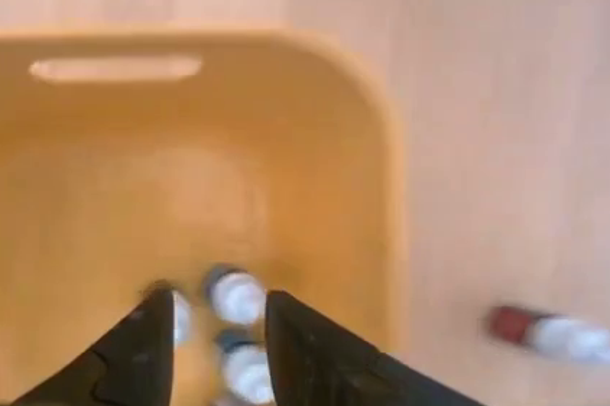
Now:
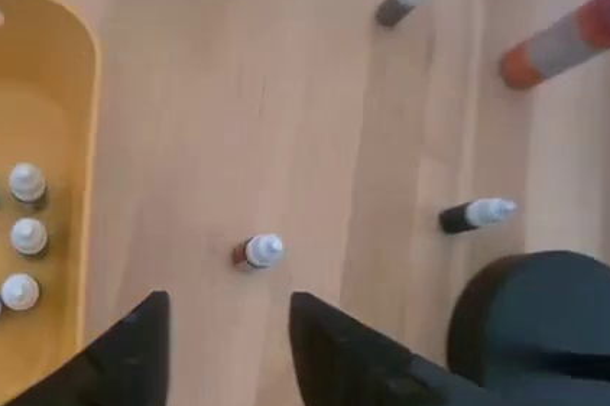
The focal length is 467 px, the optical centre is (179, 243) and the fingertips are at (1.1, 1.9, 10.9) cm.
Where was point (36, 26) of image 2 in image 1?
[259, 74]
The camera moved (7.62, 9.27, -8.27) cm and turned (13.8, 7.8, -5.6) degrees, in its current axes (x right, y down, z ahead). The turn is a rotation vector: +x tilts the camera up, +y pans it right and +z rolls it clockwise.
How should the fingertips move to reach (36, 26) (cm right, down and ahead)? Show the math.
In image 1: (259, 74)
Lens distortion: small
With the camera's turn undone = (259, 74) rotated by (-13.8, -7.8, 5.6) degrees = (202, 200)
Disparity in y = 200 - 26 = 174 px
Pixels from centre = 200 - 243 = -43 px
Depth = (focal length * move down - pixels from centre * move ahead) / disparity = (467 * 9.27 - (-43) * (-8.27)) / 174 = (4329.09 - 355.61) / 174 = 3973.48 / 174 = 22.8 cm
Right of the camera = (x - centre x) * depth / focal length = (36 - 179) * 22.8 / 467 = -7.0 cm
Down from the camera = (y - centre y) * depth / focal length = (26 - 243) * 22.8 / 467 = -10.6 cm
From the fingertips = (right, down, depth) - fingertips = (-7.0, -10.6, 22.8) - (1.1, 1.9, 10.9) = (-8.1, -12.5, 11.9) cm
Would the fingertips close on that exact spot? no
